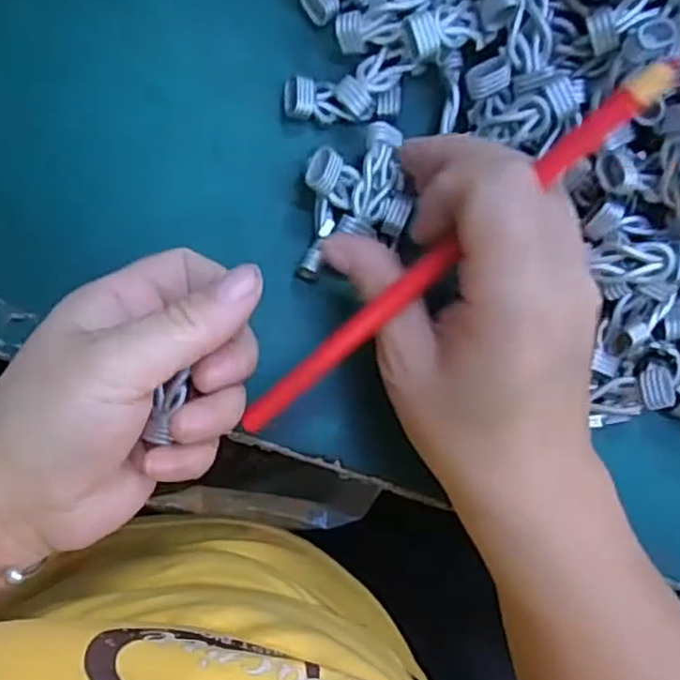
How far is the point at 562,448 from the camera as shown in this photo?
25.1cm

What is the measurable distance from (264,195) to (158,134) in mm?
48

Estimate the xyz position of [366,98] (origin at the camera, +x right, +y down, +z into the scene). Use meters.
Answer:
(0.006, -0.087, 0.293)

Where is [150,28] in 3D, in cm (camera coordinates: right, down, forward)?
(-7.6, -11.6, 29.2)

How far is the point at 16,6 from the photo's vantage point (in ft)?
0.911

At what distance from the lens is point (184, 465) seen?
23.9 cm

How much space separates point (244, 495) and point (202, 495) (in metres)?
0.029

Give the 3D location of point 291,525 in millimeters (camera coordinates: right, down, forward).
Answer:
(-35, 130, 472)

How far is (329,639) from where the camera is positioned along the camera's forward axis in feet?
0.929

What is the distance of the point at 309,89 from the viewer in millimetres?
291

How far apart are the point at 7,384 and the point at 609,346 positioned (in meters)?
0.229

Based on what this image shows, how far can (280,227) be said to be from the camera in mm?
297

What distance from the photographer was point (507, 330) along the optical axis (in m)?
0.226

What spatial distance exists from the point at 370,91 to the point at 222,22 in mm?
64

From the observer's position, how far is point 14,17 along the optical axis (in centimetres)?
27.7

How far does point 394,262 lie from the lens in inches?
10.37

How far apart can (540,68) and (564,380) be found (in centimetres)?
12.1
